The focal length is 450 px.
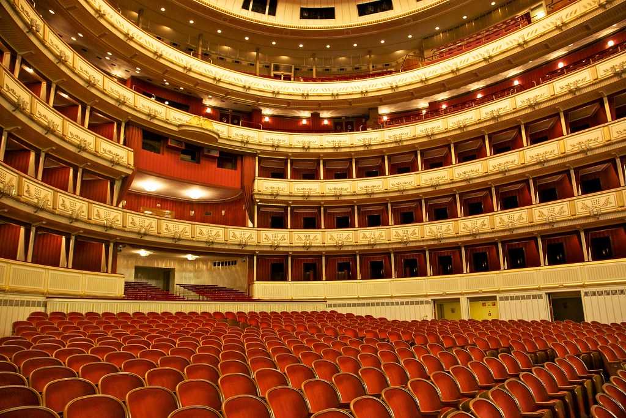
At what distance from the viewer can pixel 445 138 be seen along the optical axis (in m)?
16.8

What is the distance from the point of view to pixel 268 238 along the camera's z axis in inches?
654

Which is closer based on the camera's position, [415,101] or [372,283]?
[372,283]

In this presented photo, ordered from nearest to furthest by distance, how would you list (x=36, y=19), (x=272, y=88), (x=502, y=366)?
(x=502, y=366) < (x=36, y=19) < (x=272, y=88)

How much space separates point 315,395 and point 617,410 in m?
2.21

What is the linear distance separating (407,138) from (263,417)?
51.2 feet

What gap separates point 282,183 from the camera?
17531mm

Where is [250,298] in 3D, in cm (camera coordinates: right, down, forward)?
(-210, 304, 1526)

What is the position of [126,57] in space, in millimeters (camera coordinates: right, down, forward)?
(-6149, -4992, 14828)

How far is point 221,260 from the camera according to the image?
58.9ft

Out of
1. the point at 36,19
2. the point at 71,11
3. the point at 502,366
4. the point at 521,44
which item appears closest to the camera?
the point at 502,366

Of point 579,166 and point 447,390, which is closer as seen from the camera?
point 447,390

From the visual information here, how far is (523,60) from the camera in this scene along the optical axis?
15.9 meters

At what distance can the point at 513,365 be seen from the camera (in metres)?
5.22

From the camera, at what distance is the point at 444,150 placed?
18.0 metres

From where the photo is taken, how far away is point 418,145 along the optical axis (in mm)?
17406

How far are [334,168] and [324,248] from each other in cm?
403

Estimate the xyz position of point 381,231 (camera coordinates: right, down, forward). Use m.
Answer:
(2.55, 0.82, 16.69)

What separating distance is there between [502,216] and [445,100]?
6.26 m

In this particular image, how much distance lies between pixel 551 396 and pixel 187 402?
3138 mm

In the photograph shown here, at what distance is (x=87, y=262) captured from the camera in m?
13.2

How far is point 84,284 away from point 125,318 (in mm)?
3266

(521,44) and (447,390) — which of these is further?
(521,44)
